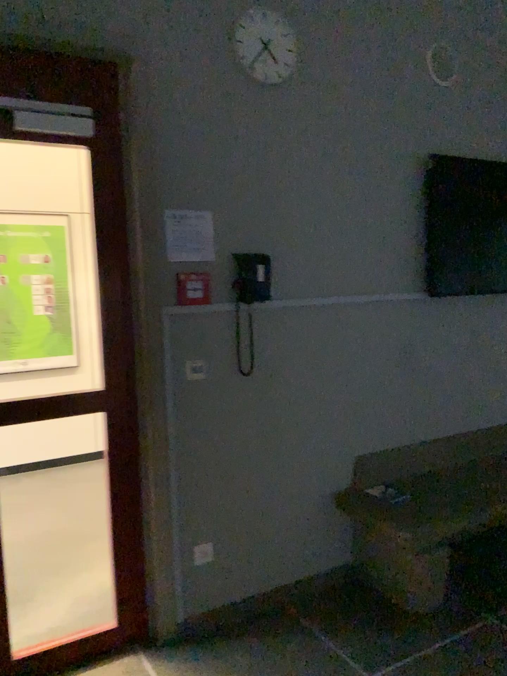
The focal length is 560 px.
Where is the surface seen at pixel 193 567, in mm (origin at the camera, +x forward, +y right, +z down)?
(2449, -260, 1036)

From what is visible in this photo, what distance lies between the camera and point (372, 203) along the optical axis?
2.83m

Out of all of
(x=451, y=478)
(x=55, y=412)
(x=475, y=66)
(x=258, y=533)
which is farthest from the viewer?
(x=475, y=66)

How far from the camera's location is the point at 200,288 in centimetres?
239

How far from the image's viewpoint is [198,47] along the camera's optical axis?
2309mm

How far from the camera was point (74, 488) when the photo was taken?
4.11 m

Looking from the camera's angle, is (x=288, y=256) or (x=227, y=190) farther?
(x=288, y=256)

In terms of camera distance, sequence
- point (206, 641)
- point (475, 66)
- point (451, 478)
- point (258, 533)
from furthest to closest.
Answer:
1. point (475, 66)
2. point (451, 478)
3. point (258, 533)
4. point (206, 641)

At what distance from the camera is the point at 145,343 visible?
231 centimetres

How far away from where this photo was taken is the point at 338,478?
111 inches

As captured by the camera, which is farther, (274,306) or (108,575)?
(108,575)

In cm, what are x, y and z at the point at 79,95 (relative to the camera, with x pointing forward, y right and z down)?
(214, -66, -90)

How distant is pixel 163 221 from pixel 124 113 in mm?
446

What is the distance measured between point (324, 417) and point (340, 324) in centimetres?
46

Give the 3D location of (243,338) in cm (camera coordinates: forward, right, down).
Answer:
(250, -4, 3)

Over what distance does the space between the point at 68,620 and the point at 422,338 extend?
2.23 meters

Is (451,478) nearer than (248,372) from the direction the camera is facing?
No

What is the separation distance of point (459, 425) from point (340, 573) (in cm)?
109

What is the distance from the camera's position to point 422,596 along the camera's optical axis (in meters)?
2.49

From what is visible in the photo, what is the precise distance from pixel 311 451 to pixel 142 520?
86cm

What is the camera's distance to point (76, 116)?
82.9 inches

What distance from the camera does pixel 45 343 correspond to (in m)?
4.63

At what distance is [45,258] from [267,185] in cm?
270
